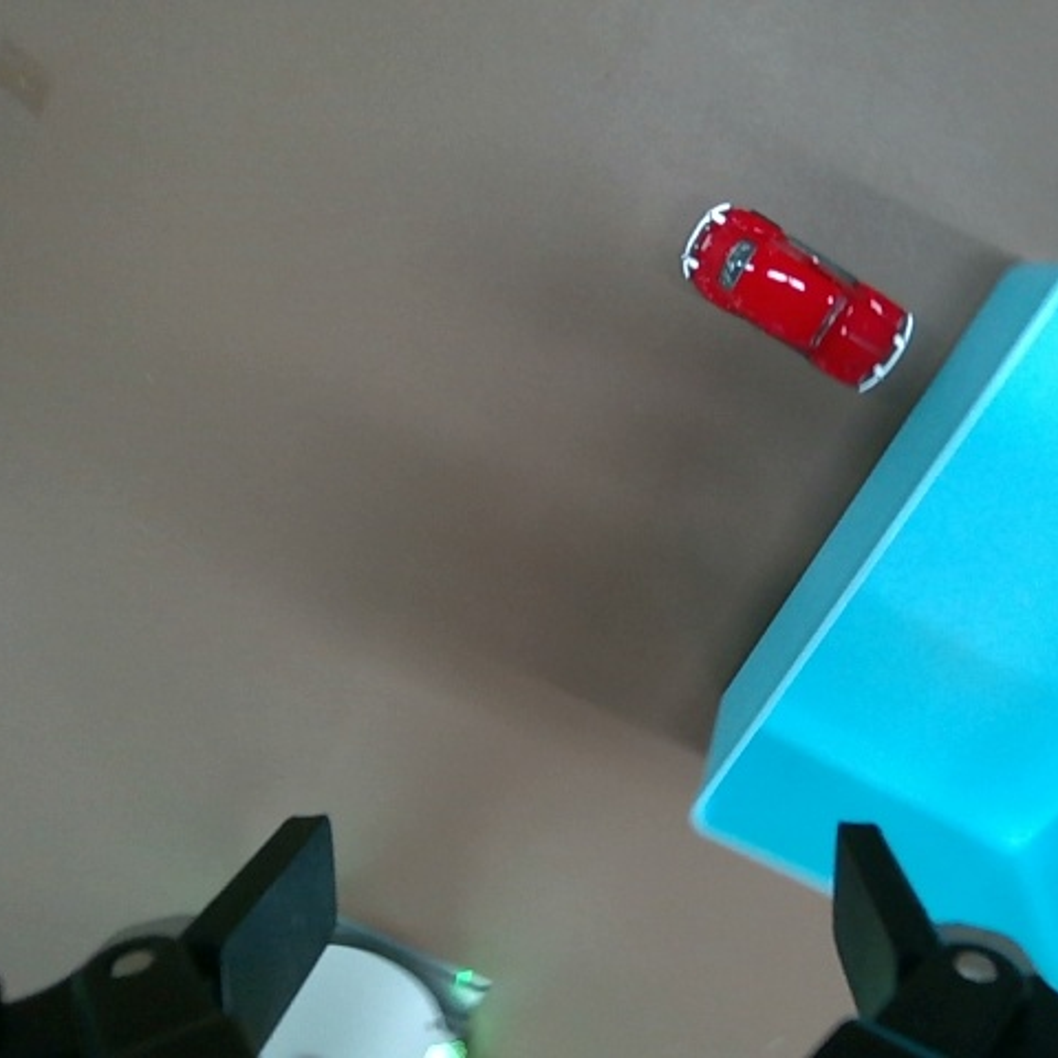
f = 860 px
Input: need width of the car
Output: 42 mm
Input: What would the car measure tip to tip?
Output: 116 mm
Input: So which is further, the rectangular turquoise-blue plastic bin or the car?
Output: The rectangular turquoise-blue plastic bin
